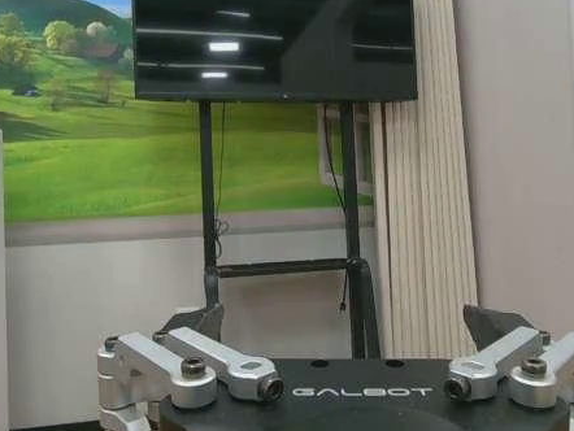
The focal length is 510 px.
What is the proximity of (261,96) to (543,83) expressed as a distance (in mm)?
880

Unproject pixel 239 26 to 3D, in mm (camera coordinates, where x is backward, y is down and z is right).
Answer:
(-1654, -619, -155)

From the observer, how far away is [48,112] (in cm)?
181.5

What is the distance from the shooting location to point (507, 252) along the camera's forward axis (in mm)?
1720

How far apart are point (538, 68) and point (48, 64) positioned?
5.368 ft

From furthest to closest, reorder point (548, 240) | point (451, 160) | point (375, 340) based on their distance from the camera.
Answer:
1. point (451, 160)
2. point (375, 340)
3. point (548, 240)

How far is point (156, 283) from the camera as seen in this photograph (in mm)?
1881

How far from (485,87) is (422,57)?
0.841ft

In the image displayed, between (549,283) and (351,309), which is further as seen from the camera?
(351,309)

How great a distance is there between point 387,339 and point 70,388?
1.14m

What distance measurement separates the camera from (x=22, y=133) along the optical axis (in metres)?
1.80

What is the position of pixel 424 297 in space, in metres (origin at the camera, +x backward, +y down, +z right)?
(-1.871, 0.307, 0.509)

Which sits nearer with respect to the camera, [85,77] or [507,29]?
[507,29]

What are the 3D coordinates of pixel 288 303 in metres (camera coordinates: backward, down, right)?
(-1.946, 0.333, 0.009)

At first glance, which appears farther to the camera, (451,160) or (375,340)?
(451,160)

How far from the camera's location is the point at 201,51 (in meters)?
1.64

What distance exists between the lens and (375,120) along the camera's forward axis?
1.86 m

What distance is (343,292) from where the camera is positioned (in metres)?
1.86

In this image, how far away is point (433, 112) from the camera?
6.097ft

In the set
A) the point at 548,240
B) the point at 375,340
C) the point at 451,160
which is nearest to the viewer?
the point at 548,240

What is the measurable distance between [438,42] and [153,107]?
42.52 inches

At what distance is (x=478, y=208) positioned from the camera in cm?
187.2

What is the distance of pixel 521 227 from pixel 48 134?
64.98 inches
